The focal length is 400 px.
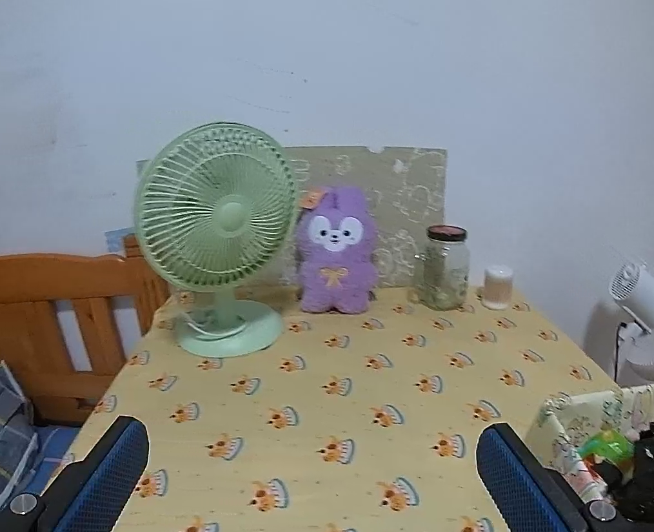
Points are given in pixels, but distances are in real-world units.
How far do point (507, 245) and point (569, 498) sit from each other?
800 mm

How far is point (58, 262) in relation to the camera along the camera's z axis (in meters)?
0.71

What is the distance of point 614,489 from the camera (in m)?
0.21

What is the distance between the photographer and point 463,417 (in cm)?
41.3

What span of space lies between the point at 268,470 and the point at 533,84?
2.717 ft

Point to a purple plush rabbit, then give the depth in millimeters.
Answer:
(336, 259), 668 millimeters

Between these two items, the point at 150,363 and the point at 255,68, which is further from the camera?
the point at 255,68

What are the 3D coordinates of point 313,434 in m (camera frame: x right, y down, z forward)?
(-0.014, 0.179, 0.398)

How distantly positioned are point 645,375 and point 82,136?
1308 mm

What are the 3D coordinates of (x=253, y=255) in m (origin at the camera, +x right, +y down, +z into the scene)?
(-0.095, -0.014, 0.510)

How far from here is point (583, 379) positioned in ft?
1.50

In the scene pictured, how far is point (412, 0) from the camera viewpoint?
2.058ft

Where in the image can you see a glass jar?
[446, 269]

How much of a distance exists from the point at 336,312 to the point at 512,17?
70.5 cm

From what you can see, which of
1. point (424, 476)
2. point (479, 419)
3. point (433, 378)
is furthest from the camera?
point (433, 378)

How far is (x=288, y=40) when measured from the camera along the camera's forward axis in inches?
25.43

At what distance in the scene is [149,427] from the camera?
396mm

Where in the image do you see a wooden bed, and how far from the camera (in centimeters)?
(35, 321), 74.4 centimeters

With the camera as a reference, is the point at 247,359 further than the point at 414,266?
No

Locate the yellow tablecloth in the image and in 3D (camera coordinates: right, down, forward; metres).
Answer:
[306,405], at (-0.023, 0.162, 0.446)

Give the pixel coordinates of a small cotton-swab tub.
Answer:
(498, 286)

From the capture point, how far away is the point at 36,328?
0.75 m

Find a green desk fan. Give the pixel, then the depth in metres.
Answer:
[219,237], 0.461 metres
